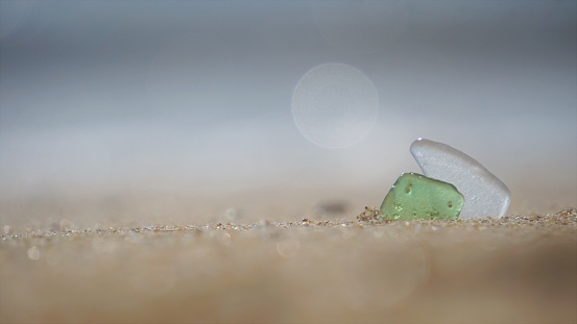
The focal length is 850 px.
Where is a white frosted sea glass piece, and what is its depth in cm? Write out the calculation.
Pixel: (463, 178)
Opposite edges: (414, 141), (506, 212)
Size in pixels = √((506 − 414)² + (212 − 141)²) = 116 px
Real size ≈ 2.4 cm
Depth = focal length × real size ÷ size in pixels = 850 × 2.4 ÷ 116 = 17.6 cm
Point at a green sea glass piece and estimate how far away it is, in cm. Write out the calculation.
Pixel: (422, 199)
Opposite edges: (383, 200), (463, 200)
Size in pixels = 463 − 383 = 80 px
Real size ≈ 1.6 cm
Depth = focal length × real size ÷ size in pixels = 850 × 1.6 ÷ 80 = 17.0 cm
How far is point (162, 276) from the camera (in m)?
0.11
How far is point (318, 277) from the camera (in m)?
0.11
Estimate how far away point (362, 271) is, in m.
0.11
